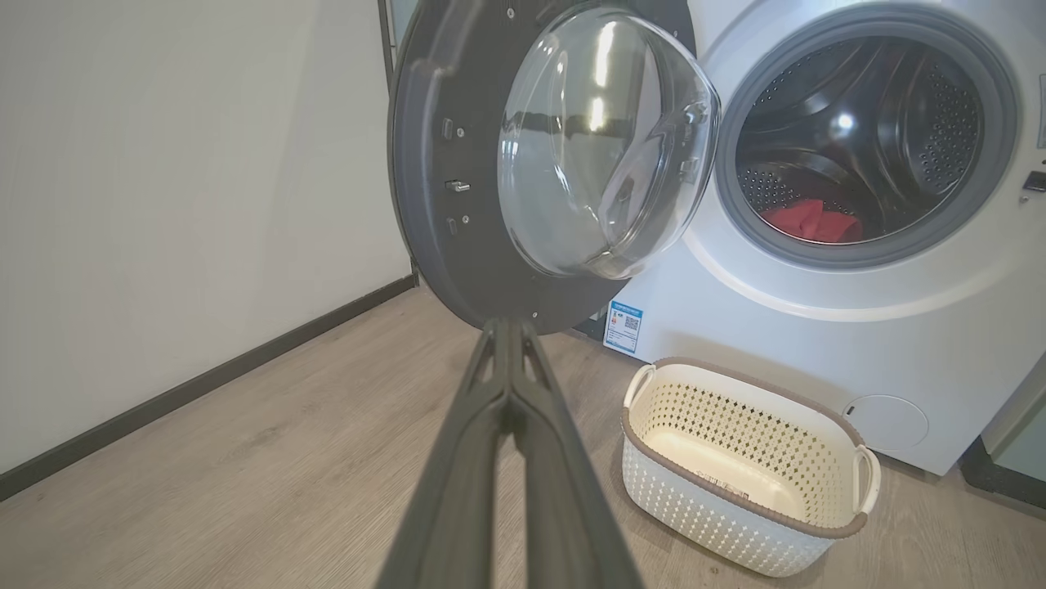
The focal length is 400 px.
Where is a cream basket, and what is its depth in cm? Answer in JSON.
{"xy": [735, 515], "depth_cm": 45.8}
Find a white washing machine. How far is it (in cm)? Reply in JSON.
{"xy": [816, 343], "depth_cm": 63.2}
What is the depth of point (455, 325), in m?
1.065
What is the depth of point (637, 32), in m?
0.390
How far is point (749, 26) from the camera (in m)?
0.522
